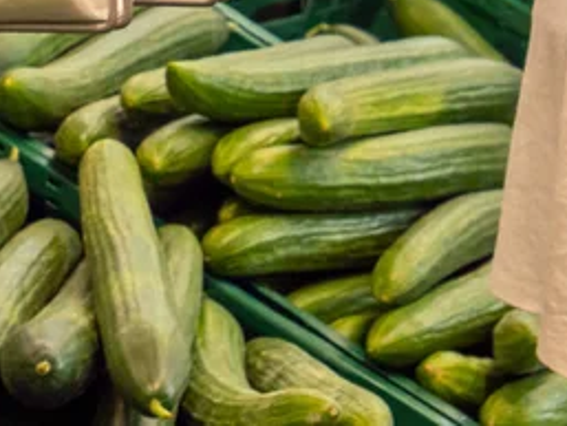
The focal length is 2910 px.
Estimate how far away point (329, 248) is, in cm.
229.5
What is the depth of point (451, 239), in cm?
229.4
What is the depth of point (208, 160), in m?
2.360
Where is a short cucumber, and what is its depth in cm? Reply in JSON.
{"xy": [287, 78], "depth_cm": 238.6}
